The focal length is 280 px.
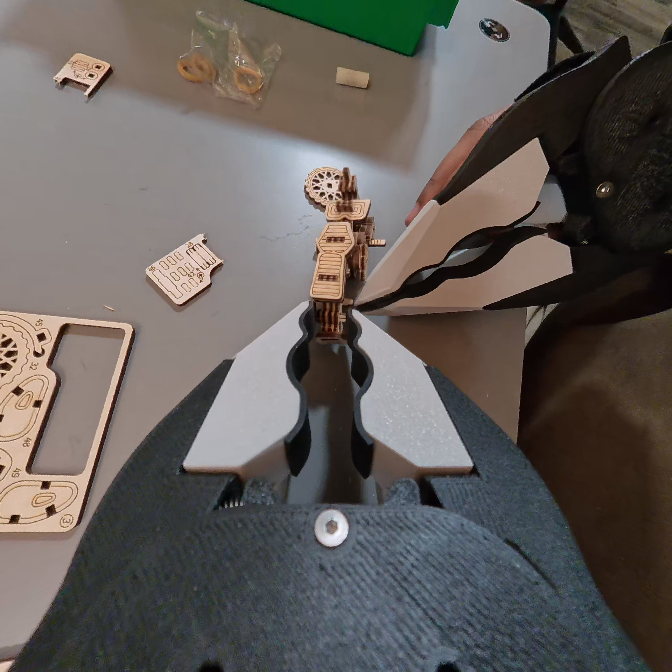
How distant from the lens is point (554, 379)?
18.4cm

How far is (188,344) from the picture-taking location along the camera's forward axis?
14.8 centimetres

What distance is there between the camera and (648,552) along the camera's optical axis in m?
0.125

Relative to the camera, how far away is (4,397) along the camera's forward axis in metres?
0.124

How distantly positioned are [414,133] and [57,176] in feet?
0.792

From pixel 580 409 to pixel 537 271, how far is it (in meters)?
0.097

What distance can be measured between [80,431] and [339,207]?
164 mm

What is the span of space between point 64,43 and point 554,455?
1.336 feet

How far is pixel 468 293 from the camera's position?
14.0 centimetres

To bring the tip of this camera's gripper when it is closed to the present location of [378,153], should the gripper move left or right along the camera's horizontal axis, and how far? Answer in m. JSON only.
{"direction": "right", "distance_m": 0.032}

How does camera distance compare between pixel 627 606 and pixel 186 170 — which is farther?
pixel 186 170

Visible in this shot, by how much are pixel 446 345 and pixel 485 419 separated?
0.343ft

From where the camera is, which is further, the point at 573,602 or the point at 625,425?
the point at 625,425

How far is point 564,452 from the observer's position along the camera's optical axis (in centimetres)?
16.1

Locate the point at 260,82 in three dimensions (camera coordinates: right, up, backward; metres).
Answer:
(-0.055, 0.185, -0.205)

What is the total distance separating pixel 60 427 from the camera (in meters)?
0.127

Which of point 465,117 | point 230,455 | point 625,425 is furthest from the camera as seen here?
point 465,117

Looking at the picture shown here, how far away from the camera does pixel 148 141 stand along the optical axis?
0.179m

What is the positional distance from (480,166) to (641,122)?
0.053 metres

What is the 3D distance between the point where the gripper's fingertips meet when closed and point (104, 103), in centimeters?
20.2

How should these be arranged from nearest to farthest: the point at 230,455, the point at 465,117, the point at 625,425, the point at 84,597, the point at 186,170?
1. the point at 84,597
2. the point at 230,455
3. the point at 625,425
4. the point at 186,170
5. the point at 465,117

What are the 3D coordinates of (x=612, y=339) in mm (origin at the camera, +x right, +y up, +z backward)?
(177, -2, -180)

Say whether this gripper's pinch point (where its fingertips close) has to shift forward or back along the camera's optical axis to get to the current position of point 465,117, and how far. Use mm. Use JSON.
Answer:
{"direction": "forward", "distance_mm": 90}

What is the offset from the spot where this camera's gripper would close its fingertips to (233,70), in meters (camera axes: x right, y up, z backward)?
(-0.073, 0.174, -0.048)

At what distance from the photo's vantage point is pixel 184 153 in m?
0.181

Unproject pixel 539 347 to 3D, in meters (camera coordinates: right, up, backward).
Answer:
(0.146, -0.008, -0.202)

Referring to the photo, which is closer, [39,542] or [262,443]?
[262,443]
